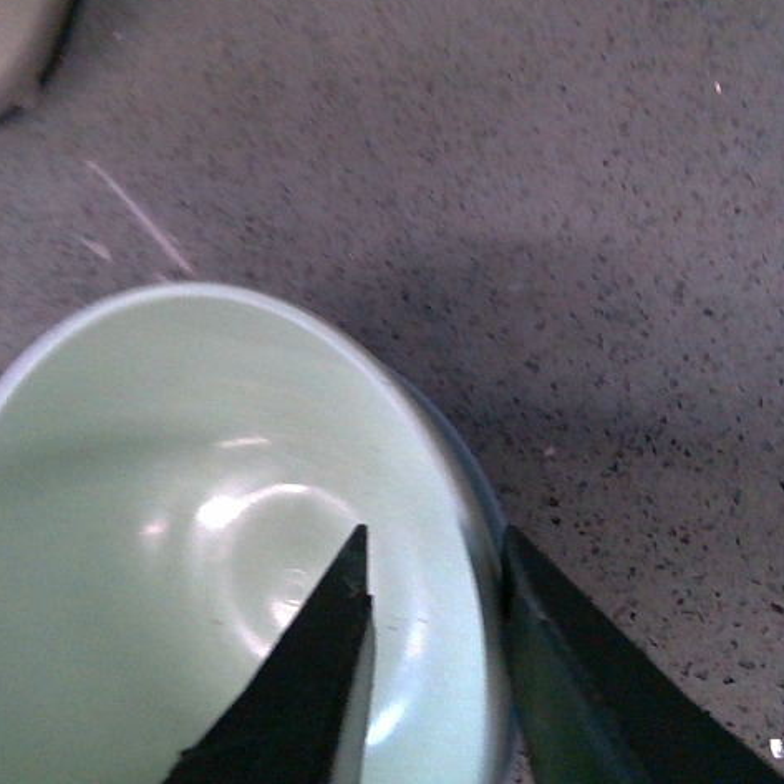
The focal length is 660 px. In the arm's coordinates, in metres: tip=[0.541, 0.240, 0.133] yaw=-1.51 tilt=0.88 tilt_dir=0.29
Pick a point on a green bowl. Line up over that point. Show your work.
Green bowl: pixel (168, 469)
Spot straight below the gripper: (474, 574)
Offset right in the image: about -0.069 m
Offset up in the image: about 0.022 m
Image right, in the arm's axes = (cos(yaw), sin(yaw)) = (cos(-1.51), sin(-1.51)) = (0.061, -0.998)
Image up, in the arm's axes = (-sin(yaw), cos(yaw)) = (0.998, 0.061)
Move = offset right * image right + offset up * image up = -0.069 * (0.061, -0.998) + 0.022 * (0.998, 0.061) = (0.018, 0.070) m
Target = tip + move = (0.541, 0.240) + (0.018, 0.070) = (0.559, 0.310) m
Length of the move = sqrt(0.018^2 + 0.070^2) = 0.072 m
Lined up already (within 0.02 m)? 0.072 >= 0.02, so no
